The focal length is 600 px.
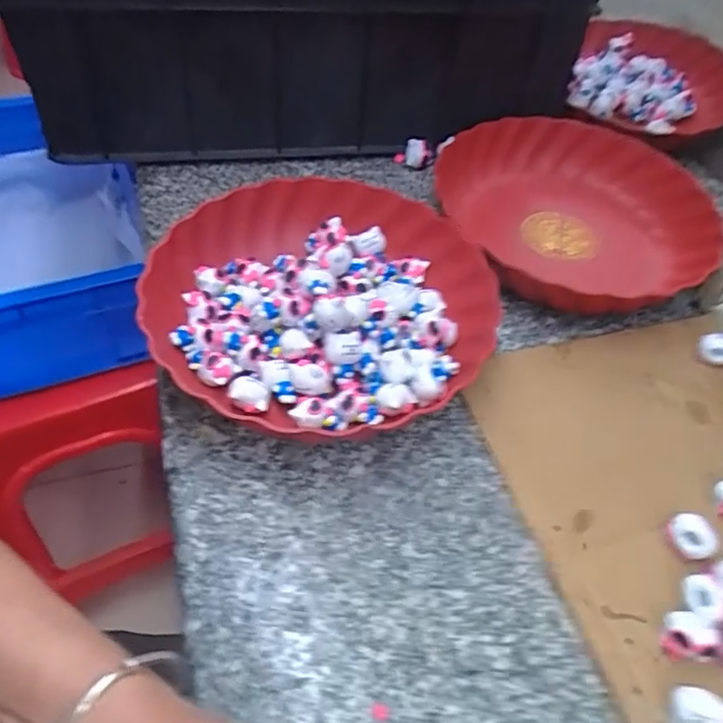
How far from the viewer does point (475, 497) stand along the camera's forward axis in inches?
15.11

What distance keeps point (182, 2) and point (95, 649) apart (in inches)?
18.58

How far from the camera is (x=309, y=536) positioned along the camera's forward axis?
1.176ft

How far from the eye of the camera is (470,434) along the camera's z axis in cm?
41.3

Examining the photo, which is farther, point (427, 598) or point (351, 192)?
point (351, 192)

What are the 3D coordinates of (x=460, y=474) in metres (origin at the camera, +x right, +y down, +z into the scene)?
(0.065, 0.074, 0.394)

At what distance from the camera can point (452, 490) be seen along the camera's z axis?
386 mm

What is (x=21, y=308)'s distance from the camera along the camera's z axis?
0.621m

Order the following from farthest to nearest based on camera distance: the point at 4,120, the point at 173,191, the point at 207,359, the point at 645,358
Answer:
the point at 4,120
the point at 173,191
the point at 645,358
the point at 207,359

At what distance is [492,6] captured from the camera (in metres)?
0.523

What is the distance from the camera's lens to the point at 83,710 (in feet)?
0.750

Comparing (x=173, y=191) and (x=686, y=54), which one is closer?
(x=173, y=191)

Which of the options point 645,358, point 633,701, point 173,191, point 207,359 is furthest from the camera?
point 173,191

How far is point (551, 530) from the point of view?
369mm

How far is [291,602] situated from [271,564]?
0.024m

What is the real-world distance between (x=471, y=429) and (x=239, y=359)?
16.8cm

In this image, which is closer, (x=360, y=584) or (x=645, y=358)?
(x=360, y=584)

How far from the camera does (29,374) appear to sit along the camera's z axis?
0.678m

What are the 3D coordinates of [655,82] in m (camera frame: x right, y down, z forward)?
(0.338, -0.321, 0.685)

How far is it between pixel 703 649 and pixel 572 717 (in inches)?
2.96

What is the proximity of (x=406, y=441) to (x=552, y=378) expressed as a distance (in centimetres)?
12.2

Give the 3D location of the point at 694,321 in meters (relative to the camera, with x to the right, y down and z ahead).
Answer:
(0.270, -0.032, 0.487)

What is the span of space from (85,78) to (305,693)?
524mm
